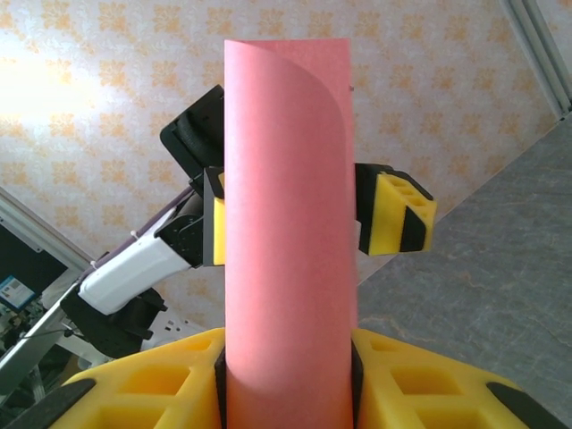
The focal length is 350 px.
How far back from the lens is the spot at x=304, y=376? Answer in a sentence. That's 0.068 meters.
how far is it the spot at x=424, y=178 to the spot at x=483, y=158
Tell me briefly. About 0.149 meters apart.
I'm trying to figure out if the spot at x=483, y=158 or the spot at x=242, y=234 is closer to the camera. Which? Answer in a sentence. The spot at x=242, y=234 is closest.
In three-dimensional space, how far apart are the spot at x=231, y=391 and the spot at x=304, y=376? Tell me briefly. Somewhere around 0.016 meters.
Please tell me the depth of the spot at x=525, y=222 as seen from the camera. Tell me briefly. 0.598 meters.
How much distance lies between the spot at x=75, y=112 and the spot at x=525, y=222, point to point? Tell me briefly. 0.863 meters or so.
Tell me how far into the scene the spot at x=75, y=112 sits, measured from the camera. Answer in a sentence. It's 0.686 meters away.
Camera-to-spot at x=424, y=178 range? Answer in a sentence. I'd say 0.799 meters.
